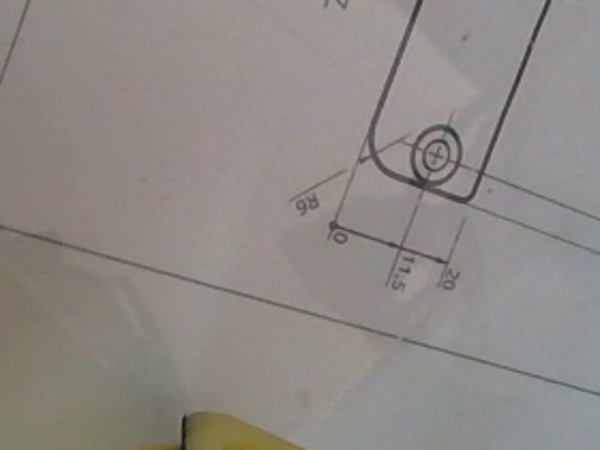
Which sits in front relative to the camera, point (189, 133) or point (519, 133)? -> Point (189, 133) sits closer.
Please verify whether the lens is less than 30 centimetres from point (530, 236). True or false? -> True.
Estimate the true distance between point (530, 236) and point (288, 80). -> Straight line: 4.4 centimetres.
